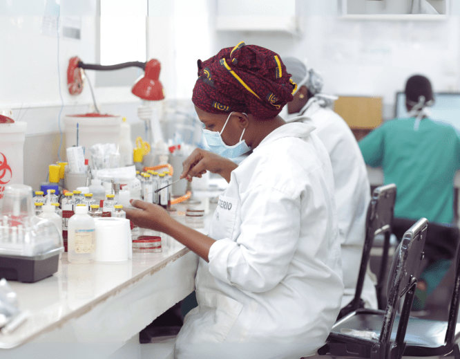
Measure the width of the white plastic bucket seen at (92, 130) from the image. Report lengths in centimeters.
about 19.0 centimeters
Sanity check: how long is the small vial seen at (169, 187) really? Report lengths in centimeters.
about 12.7 centimeters
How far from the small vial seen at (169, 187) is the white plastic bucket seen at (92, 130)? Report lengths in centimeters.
about 32.7 centimeters
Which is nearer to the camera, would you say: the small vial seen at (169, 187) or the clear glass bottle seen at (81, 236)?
the clear glass bottle
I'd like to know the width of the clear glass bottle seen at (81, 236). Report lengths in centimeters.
about 7.2 centimeters
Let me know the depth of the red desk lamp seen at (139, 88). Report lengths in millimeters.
about 3022 millimeters
